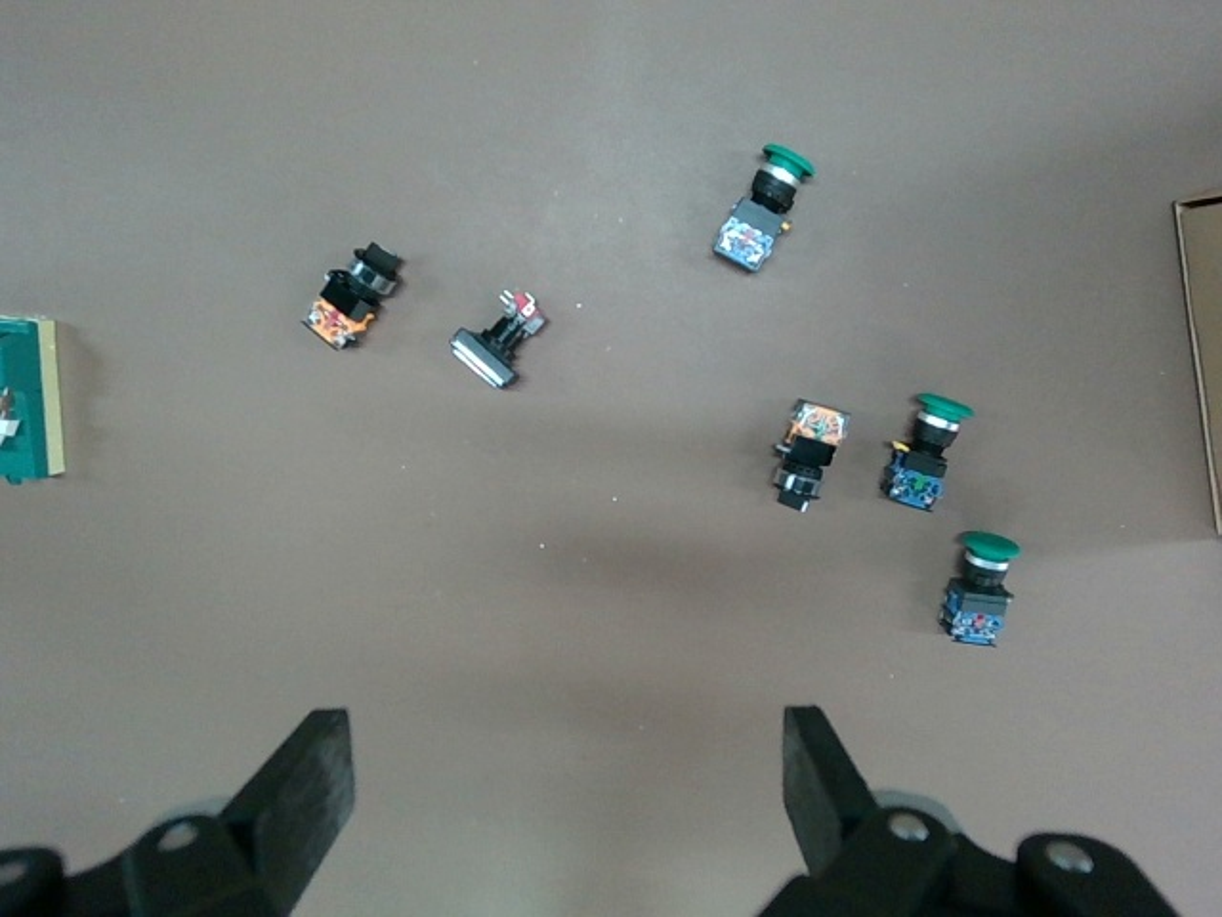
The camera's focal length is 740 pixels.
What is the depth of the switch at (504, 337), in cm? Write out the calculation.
Actual span ≈ 6.3 cm
Endpoints: (473, 369), (537, 305)
Apparent span = √((537 − 473)² + (369 − 305)²) = 91 px
Distance from the camera = focal length × actual span ÷ apparent span = 740 × 6.3 ÷ 91 = 51.2 cm
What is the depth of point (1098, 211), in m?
0.498
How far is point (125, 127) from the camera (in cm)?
52.9
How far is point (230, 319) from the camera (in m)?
0.552
